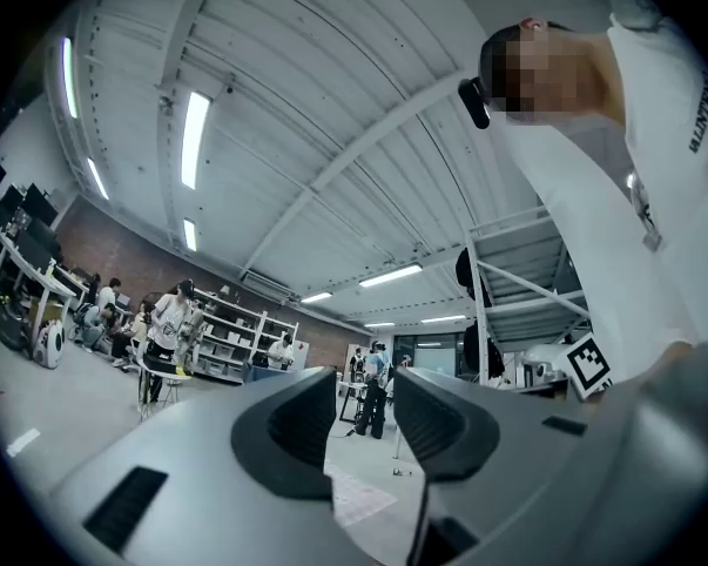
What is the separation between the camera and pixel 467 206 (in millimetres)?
1737

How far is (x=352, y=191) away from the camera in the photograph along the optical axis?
1.94 meters

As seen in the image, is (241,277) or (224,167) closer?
(224,167)

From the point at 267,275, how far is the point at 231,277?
3.502ft

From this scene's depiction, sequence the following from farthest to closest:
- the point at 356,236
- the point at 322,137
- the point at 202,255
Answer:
the point at 202,255, the point at 356,236, the point at 322,137

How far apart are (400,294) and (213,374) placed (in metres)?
4.54

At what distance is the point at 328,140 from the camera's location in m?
1.42

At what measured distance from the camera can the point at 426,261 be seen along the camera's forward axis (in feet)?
8.75

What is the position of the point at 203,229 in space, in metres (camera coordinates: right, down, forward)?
(-2.933, -1.032, 2.830)

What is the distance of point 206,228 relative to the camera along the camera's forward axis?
2804 mm

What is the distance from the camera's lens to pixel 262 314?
163.90 inches

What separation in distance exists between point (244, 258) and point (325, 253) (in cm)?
195.4

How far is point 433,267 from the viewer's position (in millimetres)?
2605

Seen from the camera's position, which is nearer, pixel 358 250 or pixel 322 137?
pixel 322 137

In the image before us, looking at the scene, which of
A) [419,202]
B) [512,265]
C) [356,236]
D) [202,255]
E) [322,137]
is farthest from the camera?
[202,255]

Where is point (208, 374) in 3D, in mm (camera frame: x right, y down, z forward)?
(-3103, 1911, 2949)

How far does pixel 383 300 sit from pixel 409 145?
11.537 feet

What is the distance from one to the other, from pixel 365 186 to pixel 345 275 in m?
2.06

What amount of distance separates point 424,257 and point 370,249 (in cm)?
88.7

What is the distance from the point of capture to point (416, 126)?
1153mm

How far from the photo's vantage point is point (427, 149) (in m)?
1.32

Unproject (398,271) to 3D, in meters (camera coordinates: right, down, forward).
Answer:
(0.667, -0.168, 2.594)

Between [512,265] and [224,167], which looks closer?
[512,265]
